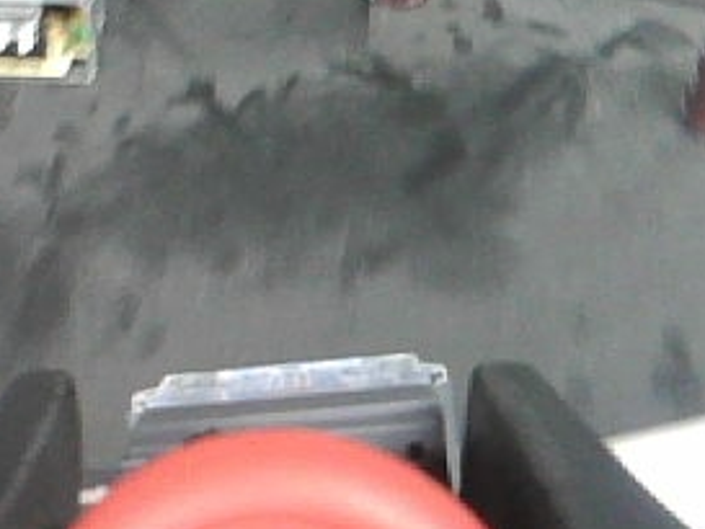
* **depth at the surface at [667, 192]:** 44.3cm.
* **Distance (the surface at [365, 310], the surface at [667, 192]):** 11.7cm.
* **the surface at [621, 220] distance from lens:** 43.4cm.
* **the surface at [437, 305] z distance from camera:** 40.8cm.
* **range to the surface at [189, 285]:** 40.7cm.
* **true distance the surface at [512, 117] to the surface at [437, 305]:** 9.1cm.
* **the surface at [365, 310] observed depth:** 40.5cm.
